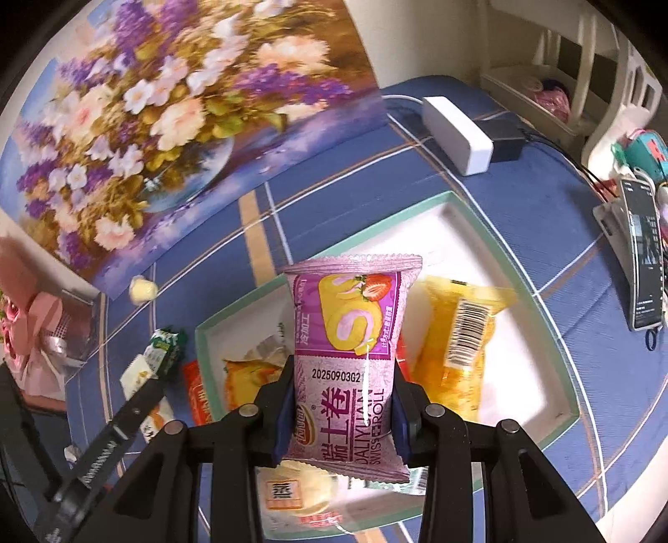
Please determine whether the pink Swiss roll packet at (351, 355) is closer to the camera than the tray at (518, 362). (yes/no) Yes.
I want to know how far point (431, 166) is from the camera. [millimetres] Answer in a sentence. The camera is 256 mm from point (431, 166).
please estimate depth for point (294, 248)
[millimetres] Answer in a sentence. The depth is 270 mm.
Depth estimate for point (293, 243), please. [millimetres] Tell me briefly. Roughly 272 mm.
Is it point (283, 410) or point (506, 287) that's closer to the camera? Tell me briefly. Should be point (283, 410).
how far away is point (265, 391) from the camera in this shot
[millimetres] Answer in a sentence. That's 89 mm.
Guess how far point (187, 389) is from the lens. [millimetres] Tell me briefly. Looks like 247 mm.
